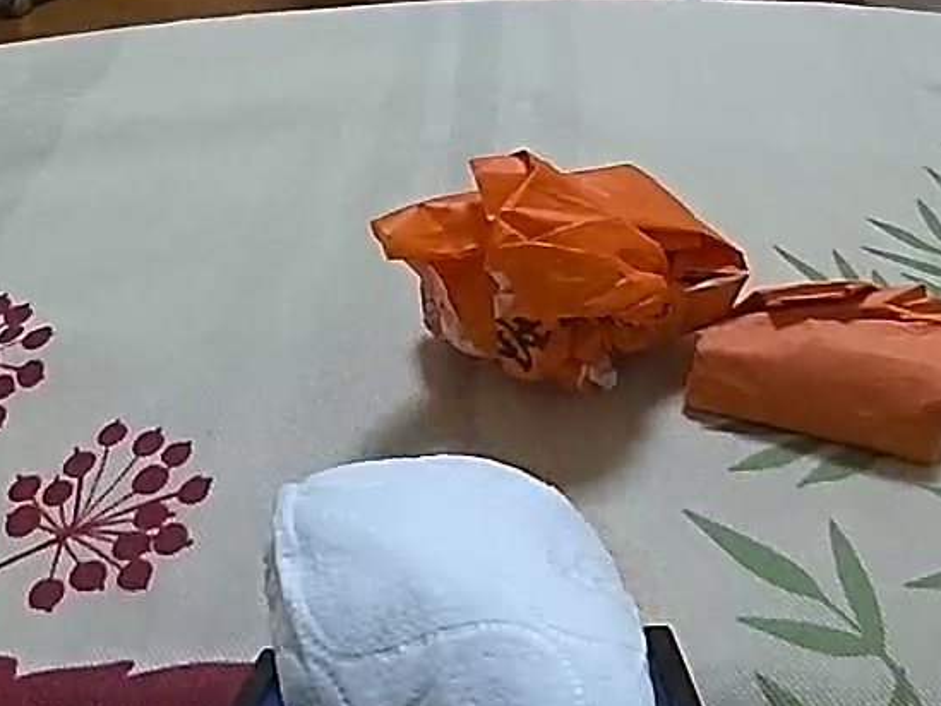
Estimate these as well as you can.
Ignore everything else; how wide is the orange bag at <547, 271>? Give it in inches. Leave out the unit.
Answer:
2.1
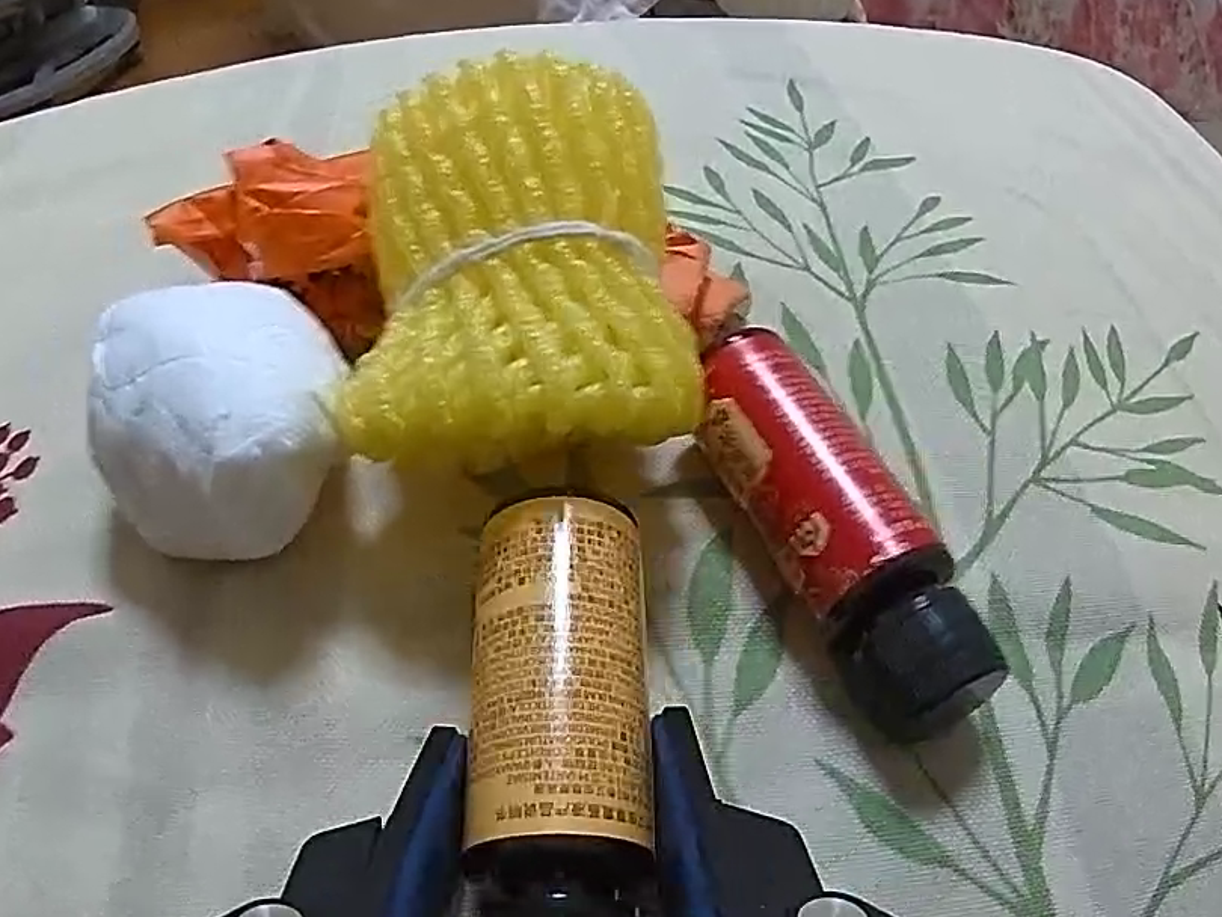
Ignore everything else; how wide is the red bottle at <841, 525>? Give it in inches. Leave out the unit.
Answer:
0.9
